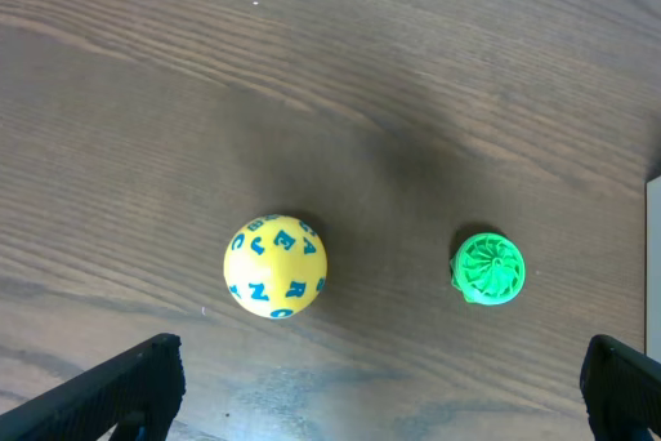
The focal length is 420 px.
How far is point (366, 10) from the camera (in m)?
0.393
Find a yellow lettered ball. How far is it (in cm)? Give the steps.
Location: (275, 254)
Endpoints: (224, 266), (326, 266)
Size in the image = 326 - 224 = 102 px
Actual size ≈ 6.2 cm
Depth = focal length × actual size / size in the image = 420 × 6.2 / 102 = 25.5 cm
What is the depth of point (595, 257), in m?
0.341
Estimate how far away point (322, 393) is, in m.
0.287
